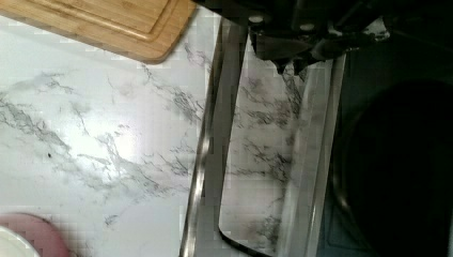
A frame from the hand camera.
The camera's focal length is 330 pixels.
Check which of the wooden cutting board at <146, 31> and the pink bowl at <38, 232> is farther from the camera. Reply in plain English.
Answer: The wooden cutting board, by depth.
